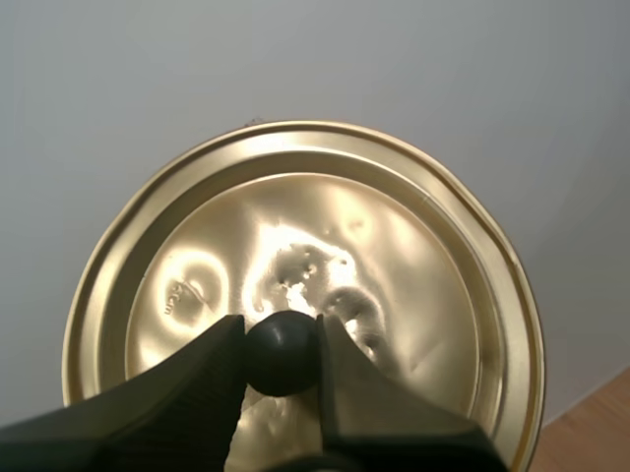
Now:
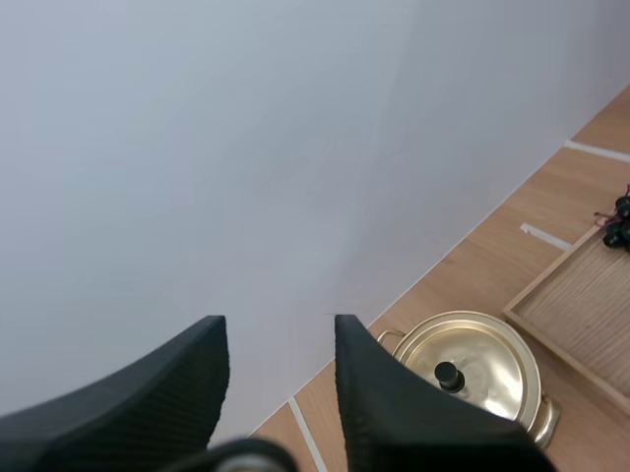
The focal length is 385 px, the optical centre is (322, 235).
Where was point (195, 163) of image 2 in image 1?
hidden
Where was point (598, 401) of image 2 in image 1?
out of view
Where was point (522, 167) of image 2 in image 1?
out of view
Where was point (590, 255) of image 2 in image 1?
out of view
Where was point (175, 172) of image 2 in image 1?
hidden
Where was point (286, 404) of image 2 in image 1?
out of view
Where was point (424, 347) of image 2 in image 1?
out of view
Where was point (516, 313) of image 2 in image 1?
out of view
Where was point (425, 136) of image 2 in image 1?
[581, 328]
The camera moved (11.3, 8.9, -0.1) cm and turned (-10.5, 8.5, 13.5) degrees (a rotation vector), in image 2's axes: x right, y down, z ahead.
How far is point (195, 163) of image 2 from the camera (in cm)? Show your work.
In image 1: hidden, so can't triangulate
Depth by eye ≈ 36.8 cm
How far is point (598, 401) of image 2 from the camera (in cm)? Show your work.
In image 1: out of view, so can't triangulate
Depth by eye ≈ 36.2 cm
